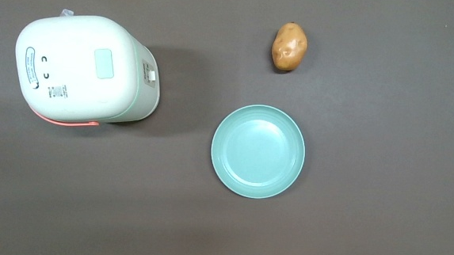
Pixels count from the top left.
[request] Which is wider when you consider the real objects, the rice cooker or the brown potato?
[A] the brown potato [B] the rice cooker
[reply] [B] the rice cooker
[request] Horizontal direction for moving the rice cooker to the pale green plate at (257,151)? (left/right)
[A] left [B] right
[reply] [B] right
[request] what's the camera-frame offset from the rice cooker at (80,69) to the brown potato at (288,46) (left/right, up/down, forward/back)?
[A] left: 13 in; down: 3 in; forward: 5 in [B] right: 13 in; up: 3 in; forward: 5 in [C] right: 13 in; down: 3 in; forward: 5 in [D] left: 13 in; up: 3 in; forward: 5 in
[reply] [B] right: 13 in; up: 3 in; forward: 5 in
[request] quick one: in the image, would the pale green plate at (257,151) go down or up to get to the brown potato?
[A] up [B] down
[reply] [A] up
